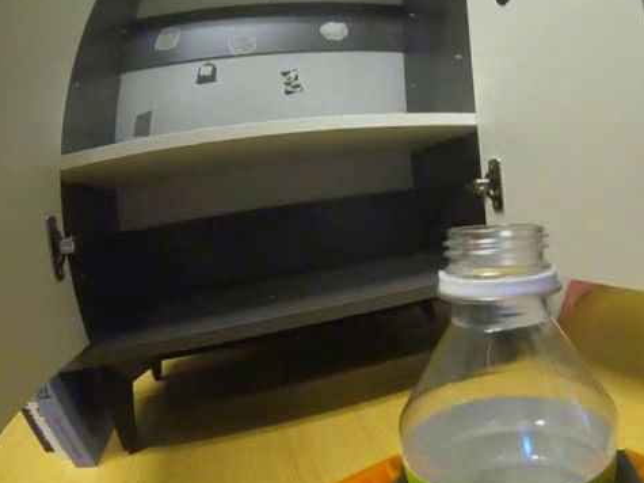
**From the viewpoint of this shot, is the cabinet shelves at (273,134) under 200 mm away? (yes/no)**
No

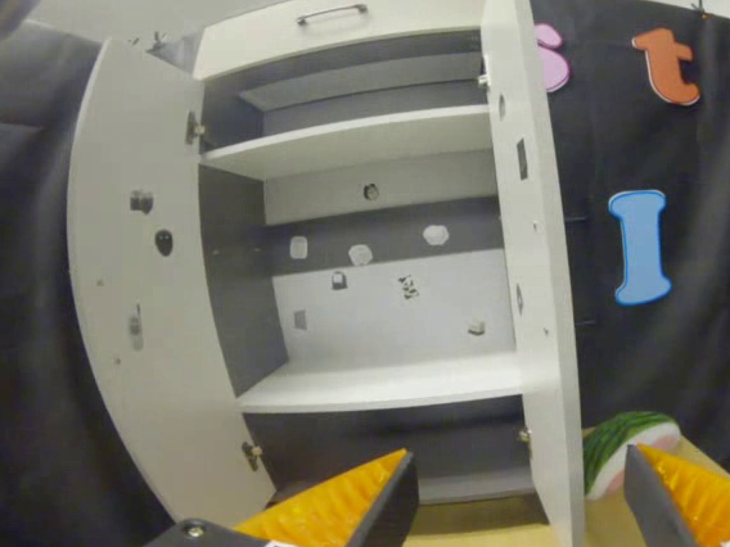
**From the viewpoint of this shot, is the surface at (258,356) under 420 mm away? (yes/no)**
No

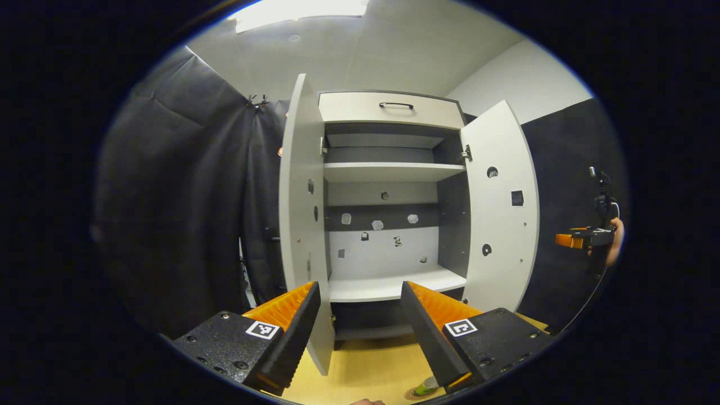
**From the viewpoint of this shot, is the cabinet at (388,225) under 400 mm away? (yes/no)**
No

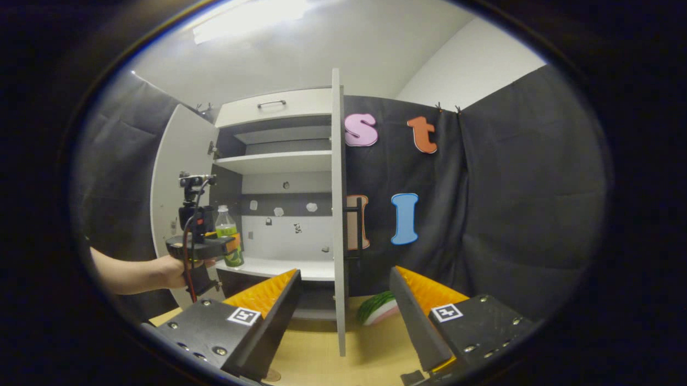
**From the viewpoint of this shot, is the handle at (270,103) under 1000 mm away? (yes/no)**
Yes

